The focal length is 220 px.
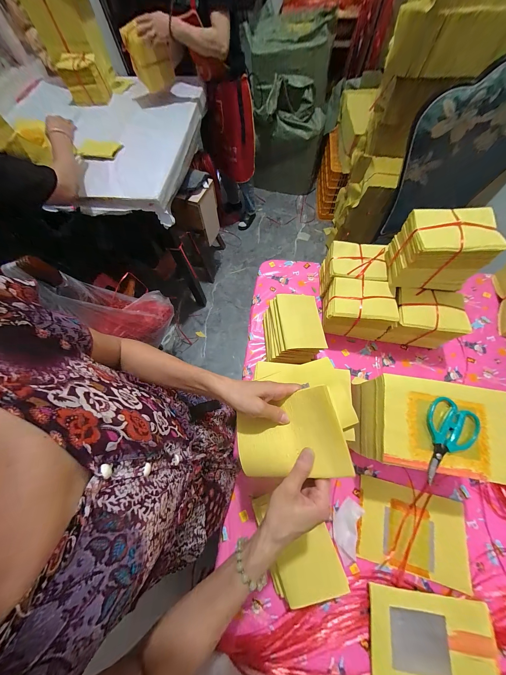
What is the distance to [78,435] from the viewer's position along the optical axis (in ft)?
0.622

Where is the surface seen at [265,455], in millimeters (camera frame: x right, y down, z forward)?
(18, 181, 334)

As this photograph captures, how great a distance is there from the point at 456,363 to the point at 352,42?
2257 millimetres

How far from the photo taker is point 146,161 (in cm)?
119.0

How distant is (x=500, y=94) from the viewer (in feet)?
2.305

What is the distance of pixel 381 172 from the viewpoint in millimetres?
1144

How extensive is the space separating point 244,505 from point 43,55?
8.826ft

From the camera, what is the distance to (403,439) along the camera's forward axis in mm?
399

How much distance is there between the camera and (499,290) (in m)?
0.722

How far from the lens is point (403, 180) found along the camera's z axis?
0.958 m

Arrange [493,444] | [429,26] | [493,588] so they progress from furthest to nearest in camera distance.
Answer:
[429,26], [493,588], [493,444]

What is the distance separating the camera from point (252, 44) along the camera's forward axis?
4.473 feet

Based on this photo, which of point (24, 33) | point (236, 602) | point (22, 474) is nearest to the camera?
point (22, 474)

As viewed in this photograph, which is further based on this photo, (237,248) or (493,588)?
(237,248)

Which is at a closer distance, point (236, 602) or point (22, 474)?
point (22, 474)

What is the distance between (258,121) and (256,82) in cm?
20.1

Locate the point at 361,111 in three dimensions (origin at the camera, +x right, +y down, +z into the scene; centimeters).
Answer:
(62.5, -129.7, 125.5)

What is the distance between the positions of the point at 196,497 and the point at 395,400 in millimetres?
389

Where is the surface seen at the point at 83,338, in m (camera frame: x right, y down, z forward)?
(-0.221, 0.002, 0.286)

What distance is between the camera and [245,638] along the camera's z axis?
16.69 inches

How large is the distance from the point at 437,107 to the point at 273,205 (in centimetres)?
127.9

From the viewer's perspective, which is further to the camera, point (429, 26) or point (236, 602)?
point (429, 26)

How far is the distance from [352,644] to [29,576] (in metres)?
0.632
